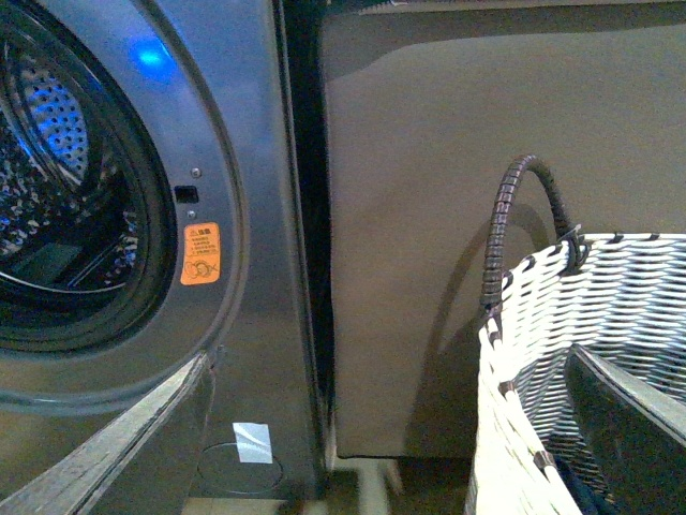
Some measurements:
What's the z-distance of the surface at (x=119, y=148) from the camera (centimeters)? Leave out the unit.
33.6

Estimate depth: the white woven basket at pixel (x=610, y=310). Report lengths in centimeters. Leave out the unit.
38.9

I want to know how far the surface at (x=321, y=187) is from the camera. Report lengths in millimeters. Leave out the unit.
378

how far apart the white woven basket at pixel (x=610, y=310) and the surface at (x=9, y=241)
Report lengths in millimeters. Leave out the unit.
831

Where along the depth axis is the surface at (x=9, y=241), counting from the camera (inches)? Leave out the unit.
26.5

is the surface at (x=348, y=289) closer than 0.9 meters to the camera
Yes.

